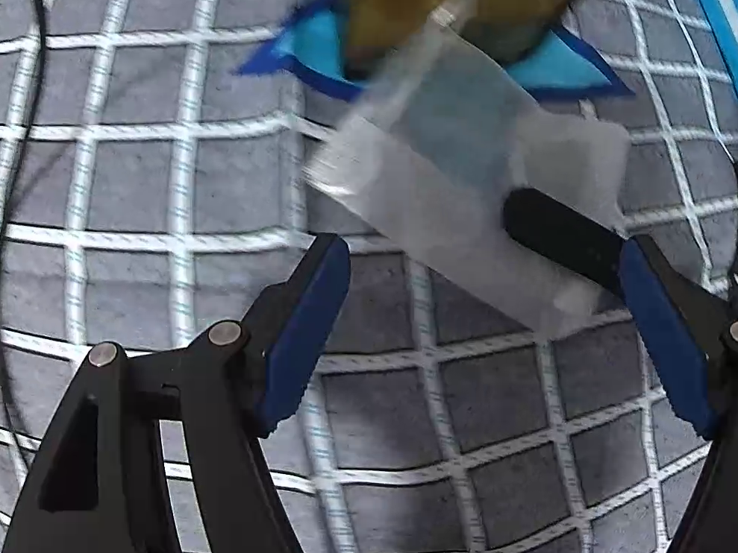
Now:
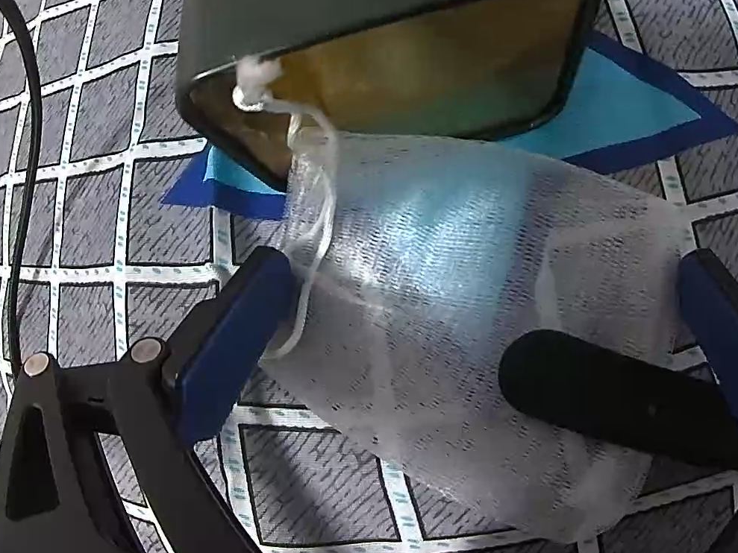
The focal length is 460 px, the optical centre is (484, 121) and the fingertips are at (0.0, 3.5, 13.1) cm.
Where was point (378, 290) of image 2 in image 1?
[427, 143]
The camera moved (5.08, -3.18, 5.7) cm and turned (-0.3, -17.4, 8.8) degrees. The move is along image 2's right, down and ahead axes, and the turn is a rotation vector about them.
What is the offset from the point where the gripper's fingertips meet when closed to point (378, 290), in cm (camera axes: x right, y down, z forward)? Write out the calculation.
Match in image 1: (427, 143)
Lens distortion: small
With the camera's turn undone = (427, 143) rotated by (0.3, 17.4, -8.8) degrees = (571, 138)
Parallax in x = 571 − 378 = 193 px
Pixels from centre = 571 − 484 = 87 px
Depth = (focal length × move right − pixels from centre × move ahead) ÷ parallax = (460 × 5.08 − 87 × 5.7) ÷ 193 = (2336.8 − 495.9) ÷ 193 = 1840.9 ÷ 193 = 9.5 cm
Right of the camera ≈ -2.3 cm
Down from the camera ≈ 3.8 cm
Offset = (right, down, depth) − fingertips = (-2.3, 3.8, 9.5) − (0.0, 3.5, 13.1) = (-2.3, 0.3, -3.6) cm
Between the fingers? maybe
